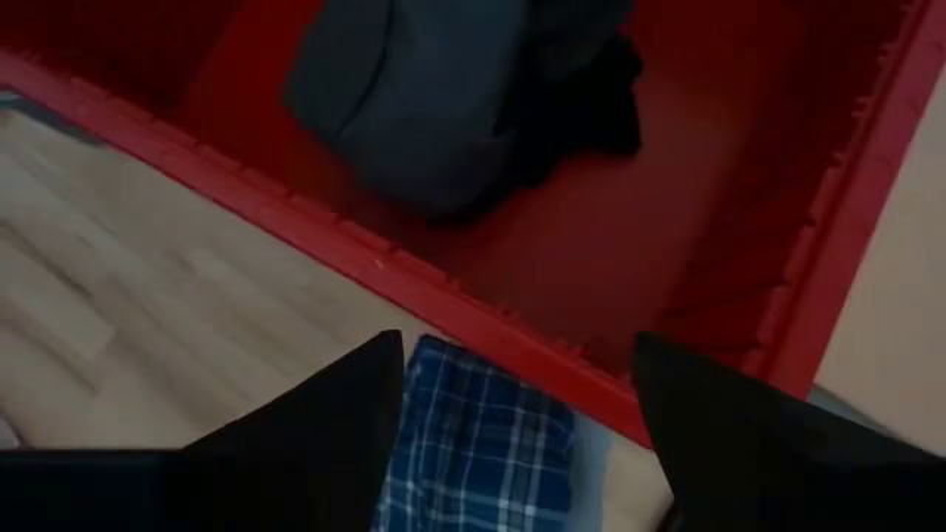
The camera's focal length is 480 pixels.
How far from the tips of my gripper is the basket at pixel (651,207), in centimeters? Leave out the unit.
37.2
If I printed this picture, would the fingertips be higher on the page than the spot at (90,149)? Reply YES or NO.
NO
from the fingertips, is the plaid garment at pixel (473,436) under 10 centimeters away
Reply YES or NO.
NO
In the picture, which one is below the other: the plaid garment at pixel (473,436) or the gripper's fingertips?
the plaid garment at pixel (473,436)
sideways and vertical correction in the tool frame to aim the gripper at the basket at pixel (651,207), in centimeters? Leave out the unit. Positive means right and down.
15.0, 4.6
